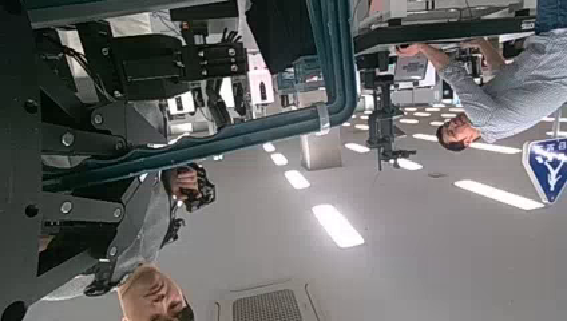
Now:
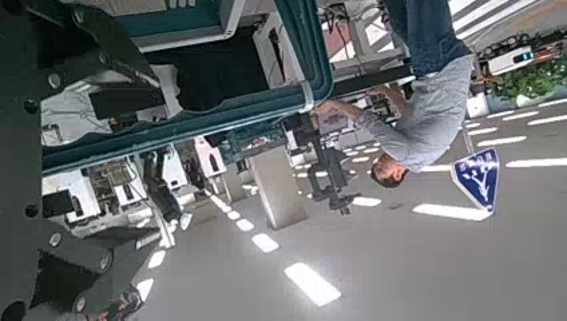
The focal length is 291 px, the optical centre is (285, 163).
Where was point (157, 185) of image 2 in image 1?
[216, 98]
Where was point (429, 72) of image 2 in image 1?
[557, 28]
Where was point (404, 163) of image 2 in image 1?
[480, 129]
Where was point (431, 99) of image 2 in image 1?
[544, 62]
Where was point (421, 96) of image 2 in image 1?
[534, 57]
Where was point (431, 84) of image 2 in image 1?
[553, 43]
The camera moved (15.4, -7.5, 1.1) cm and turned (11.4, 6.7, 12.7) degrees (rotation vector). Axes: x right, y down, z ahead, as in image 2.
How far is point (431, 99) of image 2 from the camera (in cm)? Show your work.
In image 1: (544, 62)
Lens distortion: small
With the camera's turn undone = (544, 62) rotated by (-11.4, -6.7, -12.7) degrees = (458, 86)
Parallax in x = 458 - 431 = 27 px
Pixels from centre = 458 - 285 = 173 px
Depth = (focal length · move right - pixels from centre · move ahead) / parallax = (291 · 15.4 - 173 · 1.1) / 27 = (4481.4 - 190.3) / 27 = 4291.1 / 27 = 158.9 cm
